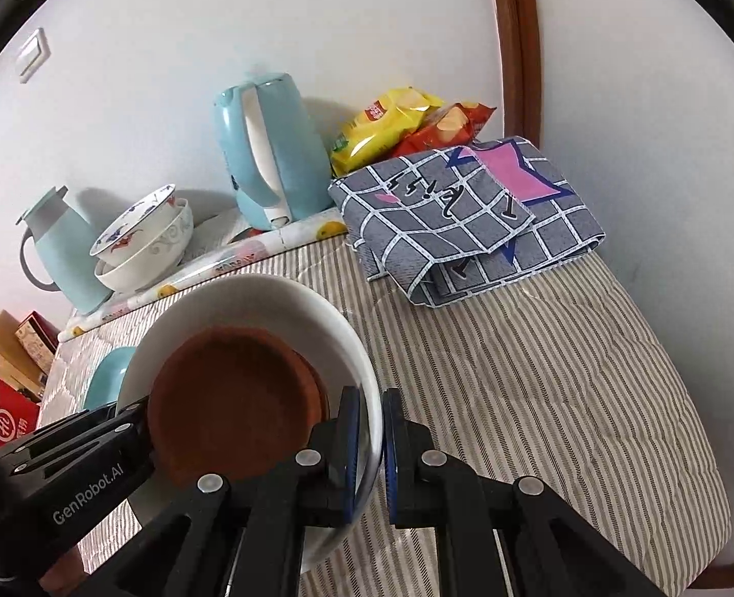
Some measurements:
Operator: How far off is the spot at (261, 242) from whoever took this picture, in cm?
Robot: 36.7
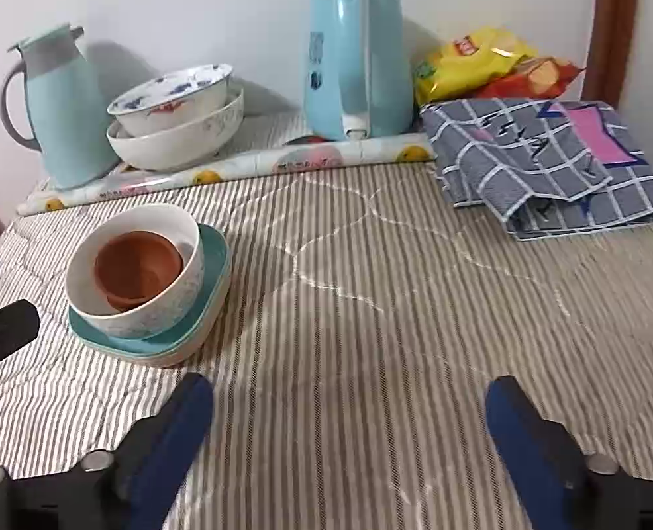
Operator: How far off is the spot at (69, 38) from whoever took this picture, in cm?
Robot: 42.2
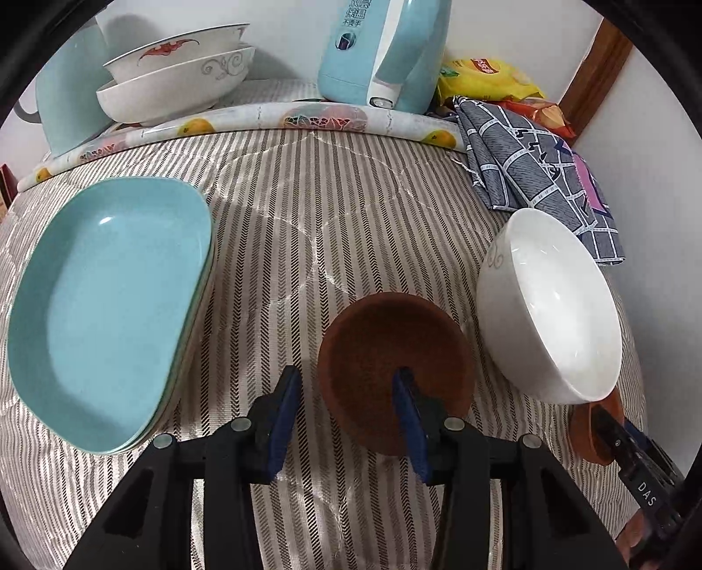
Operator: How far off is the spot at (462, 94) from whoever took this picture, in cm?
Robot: 24.9
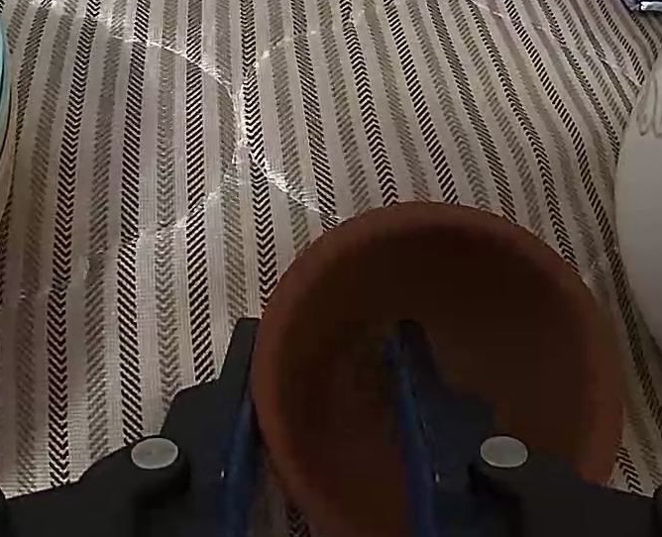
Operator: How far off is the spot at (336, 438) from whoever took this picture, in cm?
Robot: 11.5
